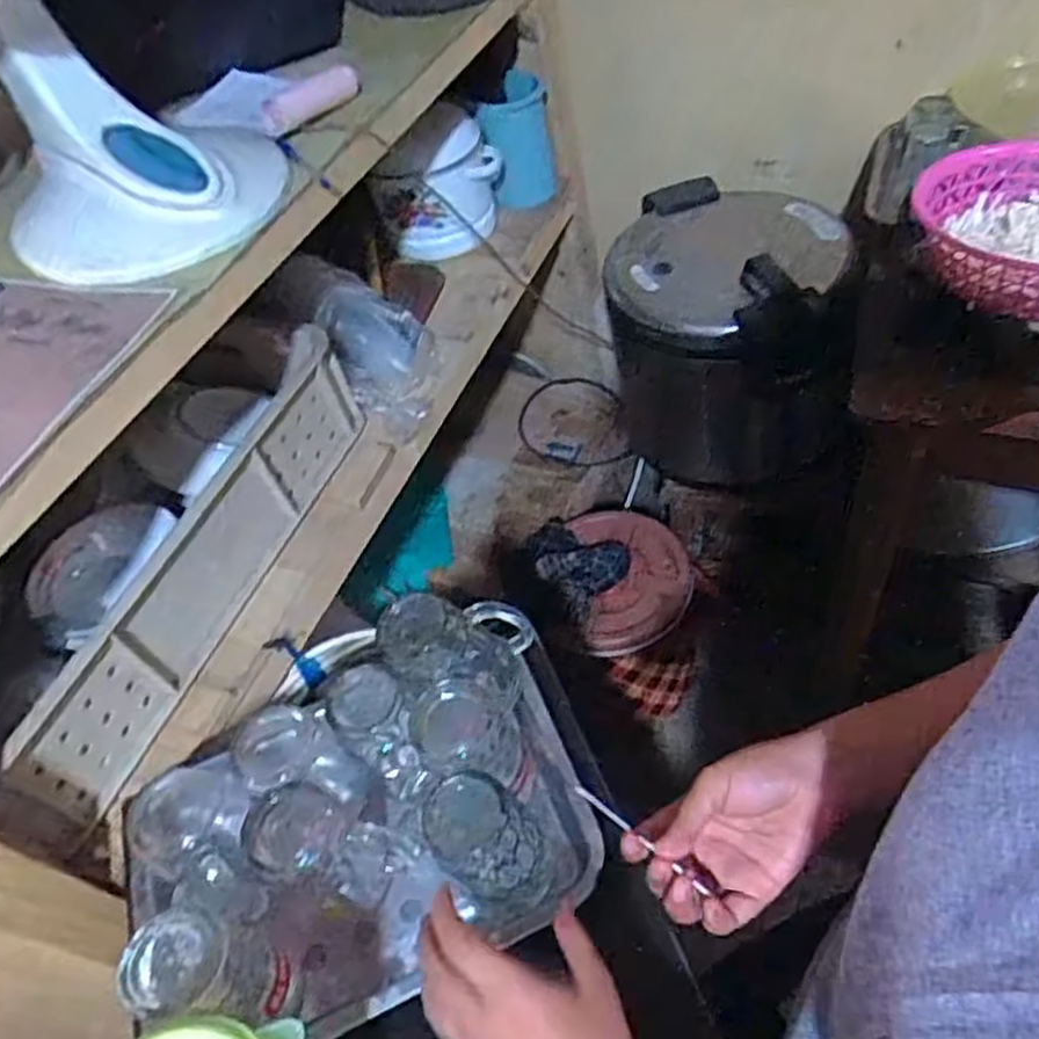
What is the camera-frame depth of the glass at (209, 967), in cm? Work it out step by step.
Opposite edges: (116, 969), (298, 971)
Actual size across the line of sight ≈ 12.9 cm
Apparent size = sqrt((298 - 116)^2 + (971 - 969)^2) = 182 px
Focal length ≈ 810 px
Depth = focal length * actual size / apparent size = 810 * 12.9 / 182 = 57.4 cm
